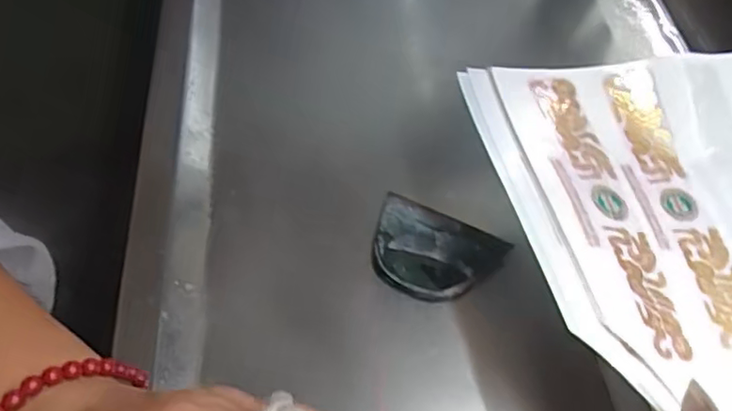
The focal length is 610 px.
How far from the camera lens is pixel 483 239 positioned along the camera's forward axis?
372 mm

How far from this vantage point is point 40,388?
0.259m

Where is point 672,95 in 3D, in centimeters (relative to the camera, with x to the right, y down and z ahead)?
(18.0, -6.5, 34.5)

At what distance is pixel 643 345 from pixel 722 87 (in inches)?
7.76

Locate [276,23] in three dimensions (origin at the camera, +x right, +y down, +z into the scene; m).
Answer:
(-0.085, -0.177, 0.625)

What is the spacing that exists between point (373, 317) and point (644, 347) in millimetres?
149

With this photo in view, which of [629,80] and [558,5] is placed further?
[558,5]

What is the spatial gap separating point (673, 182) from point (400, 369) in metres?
0.186

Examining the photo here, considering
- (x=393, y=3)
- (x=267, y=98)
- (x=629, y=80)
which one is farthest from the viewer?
(x=267, y=98)

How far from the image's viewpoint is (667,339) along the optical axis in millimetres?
258

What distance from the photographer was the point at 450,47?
25.52 inches

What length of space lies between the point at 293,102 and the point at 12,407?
0.498 m

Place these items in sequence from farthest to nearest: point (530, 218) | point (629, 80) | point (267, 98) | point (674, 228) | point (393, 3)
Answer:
point (267, 98) > point (393, 3) > point (629, 80) > point (674, 228) > point (530, 218)

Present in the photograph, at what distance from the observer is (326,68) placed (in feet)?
2.116

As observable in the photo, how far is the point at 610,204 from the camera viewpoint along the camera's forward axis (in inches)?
11.93

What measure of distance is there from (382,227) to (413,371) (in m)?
0.092

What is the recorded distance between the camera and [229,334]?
1.146 feet

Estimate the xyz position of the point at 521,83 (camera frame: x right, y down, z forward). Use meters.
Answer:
(0.089, -0.069, 0.344)

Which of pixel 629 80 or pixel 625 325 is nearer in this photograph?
pixel 625 325

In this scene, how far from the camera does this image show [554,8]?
1.990 ft

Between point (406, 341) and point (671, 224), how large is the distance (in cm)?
15.7

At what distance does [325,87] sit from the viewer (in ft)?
2.192

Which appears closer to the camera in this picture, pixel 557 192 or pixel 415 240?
pixel 557 192
